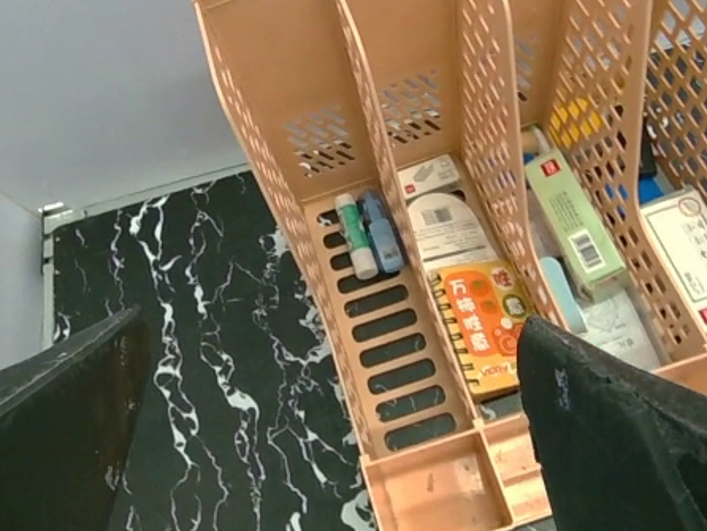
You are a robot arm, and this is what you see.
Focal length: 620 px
The actual distance between the spot at <341, 511> and the spot at <698, 3> is close to 45.2 cm.
The spot at <698, 3> and the spot at <390, 395> differ in depth, and the closer of them is the spot at <698, 3>.
The straight-line distance between the spot at <24, 468> and the spot at <133, 485> is 48.7 cm.
